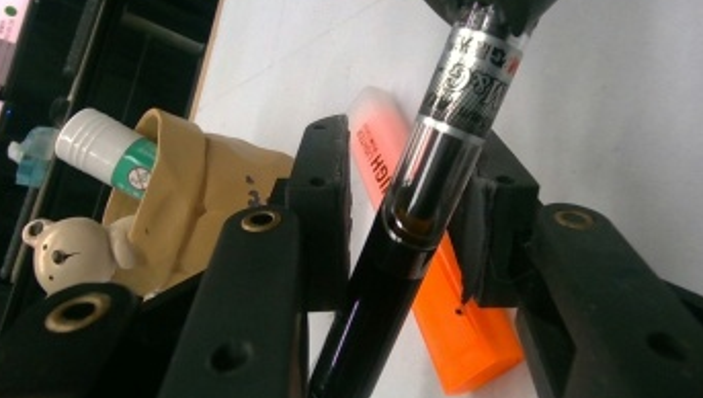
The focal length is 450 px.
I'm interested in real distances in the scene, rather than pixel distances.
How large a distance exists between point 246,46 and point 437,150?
33.4cm

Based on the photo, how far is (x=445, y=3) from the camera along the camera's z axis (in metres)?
0.070

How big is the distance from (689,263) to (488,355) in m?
0.050

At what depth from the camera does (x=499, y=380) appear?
12.1cm

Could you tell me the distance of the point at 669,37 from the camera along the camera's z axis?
0.344 ft

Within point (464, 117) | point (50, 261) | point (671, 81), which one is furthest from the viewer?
point (50, 261)

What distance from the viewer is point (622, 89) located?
11.2 cm

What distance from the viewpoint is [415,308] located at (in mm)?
132

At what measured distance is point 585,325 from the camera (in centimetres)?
5.2

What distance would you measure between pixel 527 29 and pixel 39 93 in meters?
1.649

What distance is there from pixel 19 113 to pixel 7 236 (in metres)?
0.369

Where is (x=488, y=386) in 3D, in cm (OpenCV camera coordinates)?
(3.8, 5.2, 12.3)

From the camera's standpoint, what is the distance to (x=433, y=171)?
6.7 cm

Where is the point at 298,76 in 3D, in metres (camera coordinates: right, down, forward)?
(-0.032, -0.074, 0.269)

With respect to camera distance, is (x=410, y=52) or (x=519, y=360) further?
(x=410, y=52)

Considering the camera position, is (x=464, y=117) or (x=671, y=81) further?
(x=671, y=81)

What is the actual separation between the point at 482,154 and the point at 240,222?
45 mm

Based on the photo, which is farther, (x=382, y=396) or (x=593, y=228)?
(x=382, y=396)

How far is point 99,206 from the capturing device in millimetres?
1535

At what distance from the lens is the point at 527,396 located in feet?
0.373

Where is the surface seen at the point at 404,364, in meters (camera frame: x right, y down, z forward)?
(0.018, 0.055, 0.149)

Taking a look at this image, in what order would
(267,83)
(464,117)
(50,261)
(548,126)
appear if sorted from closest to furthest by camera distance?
(464,117) < (548,126) < (50,261) < (267,83)

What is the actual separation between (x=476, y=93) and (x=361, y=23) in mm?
176
